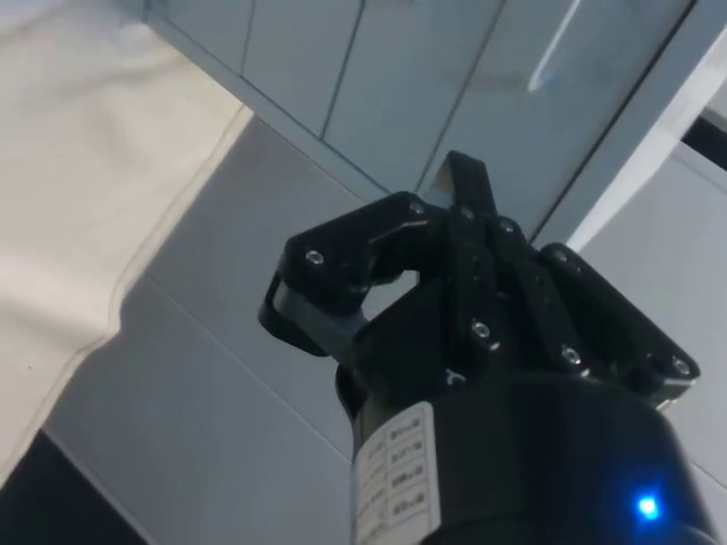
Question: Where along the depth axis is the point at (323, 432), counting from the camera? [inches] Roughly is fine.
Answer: approx. 51 in

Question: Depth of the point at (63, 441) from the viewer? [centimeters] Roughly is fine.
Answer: approx. 148 cm

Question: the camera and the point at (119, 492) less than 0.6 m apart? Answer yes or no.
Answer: no

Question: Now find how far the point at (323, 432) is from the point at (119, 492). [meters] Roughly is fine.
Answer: approx. 0.46 m

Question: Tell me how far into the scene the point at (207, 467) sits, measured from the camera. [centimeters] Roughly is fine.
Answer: approx. 137 cm

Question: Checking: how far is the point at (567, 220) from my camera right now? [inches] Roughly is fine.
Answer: approx. 15 in

